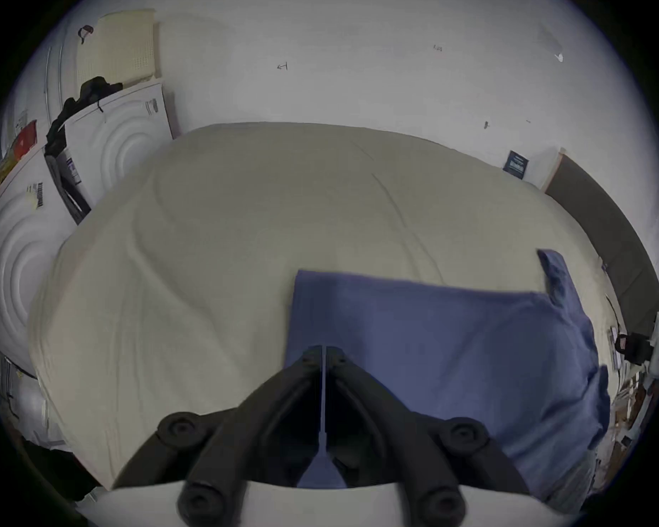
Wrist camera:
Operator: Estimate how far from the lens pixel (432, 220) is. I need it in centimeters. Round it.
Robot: Around 30 centimeters.
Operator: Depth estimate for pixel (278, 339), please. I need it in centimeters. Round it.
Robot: Looks like 17 centimeters.
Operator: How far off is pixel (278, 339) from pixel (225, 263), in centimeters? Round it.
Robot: The distance is about 11 centimeters.
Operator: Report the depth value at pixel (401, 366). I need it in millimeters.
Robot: 158 millimeters from the camera.
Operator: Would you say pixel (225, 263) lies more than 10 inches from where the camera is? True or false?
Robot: False
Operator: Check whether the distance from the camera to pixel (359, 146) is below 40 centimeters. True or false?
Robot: False
